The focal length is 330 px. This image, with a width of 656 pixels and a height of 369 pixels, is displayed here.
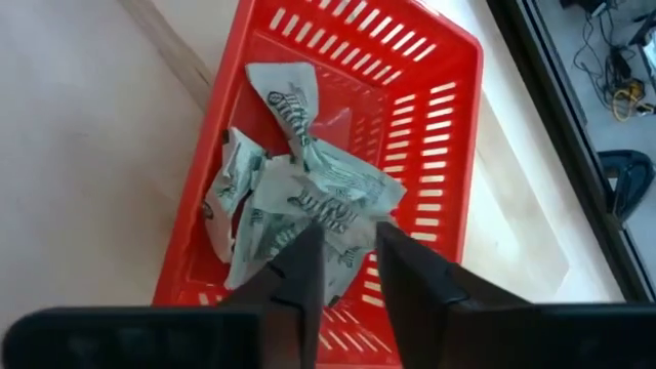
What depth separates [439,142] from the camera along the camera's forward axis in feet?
0.543

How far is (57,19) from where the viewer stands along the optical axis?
129 mm

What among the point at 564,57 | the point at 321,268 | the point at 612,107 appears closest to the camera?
the point at 321,268

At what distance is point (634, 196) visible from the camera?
28.6 cm

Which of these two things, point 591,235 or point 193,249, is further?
point 591,235

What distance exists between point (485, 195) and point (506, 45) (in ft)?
0.416

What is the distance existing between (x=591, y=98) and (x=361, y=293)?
8.329ft

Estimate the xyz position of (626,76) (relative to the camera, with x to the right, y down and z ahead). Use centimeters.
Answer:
(202.9, -71.3, 223.3)

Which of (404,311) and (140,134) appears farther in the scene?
(140,134)

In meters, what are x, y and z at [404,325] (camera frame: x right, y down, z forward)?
(0.020, 0.037, 0.086)

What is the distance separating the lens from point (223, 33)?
159 mm

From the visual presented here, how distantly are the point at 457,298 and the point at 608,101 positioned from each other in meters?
2.780

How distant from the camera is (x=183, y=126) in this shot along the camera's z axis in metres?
0.147

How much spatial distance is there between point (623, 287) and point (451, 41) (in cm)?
31.6

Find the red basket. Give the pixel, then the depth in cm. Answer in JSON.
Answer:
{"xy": [431, 93], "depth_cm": 17.8}

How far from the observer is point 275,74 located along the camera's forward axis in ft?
0.533

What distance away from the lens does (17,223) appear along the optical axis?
118mm

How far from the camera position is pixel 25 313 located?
0.383 feet
